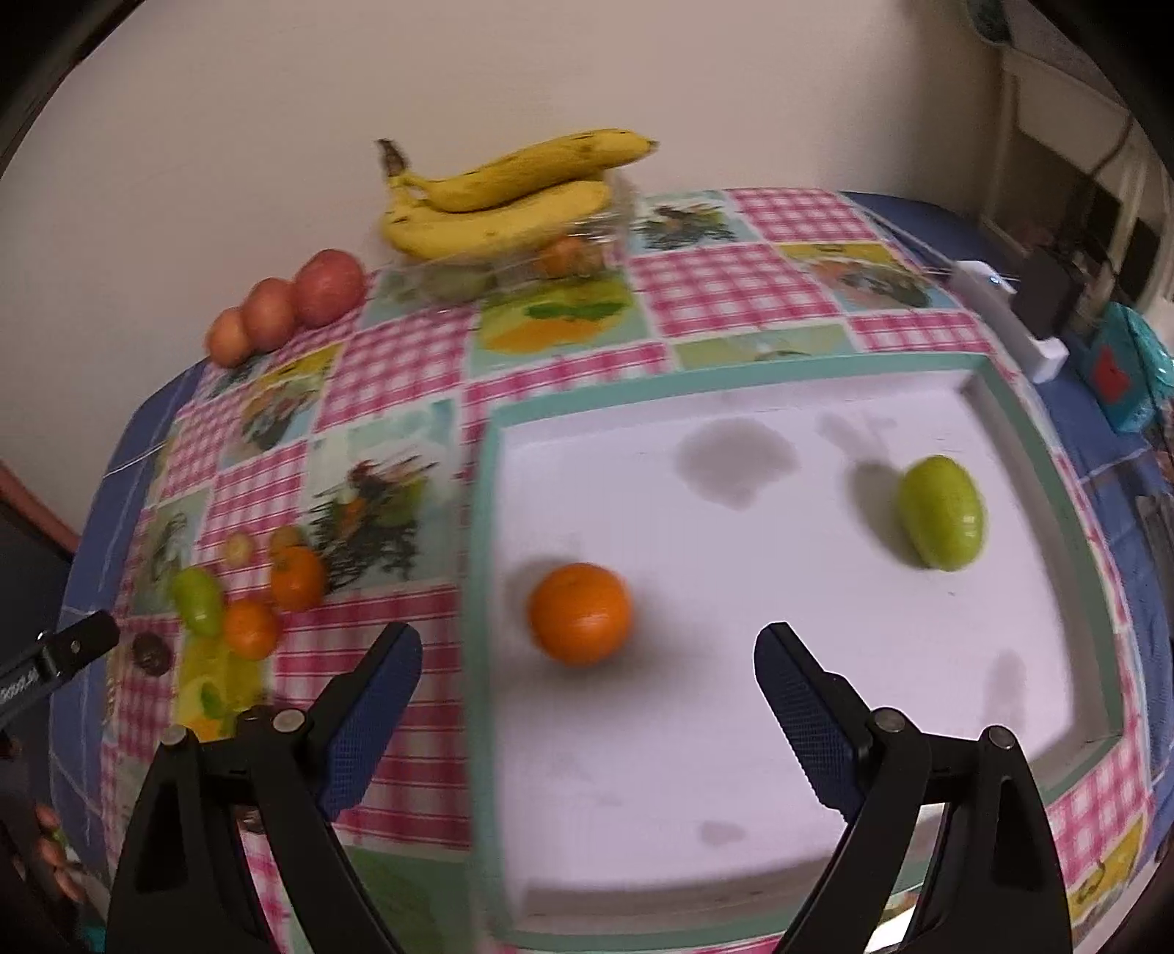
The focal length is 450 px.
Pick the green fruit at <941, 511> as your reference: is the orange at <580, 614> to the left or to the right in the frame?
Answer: Left
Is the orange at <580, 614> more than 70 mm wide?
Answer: No
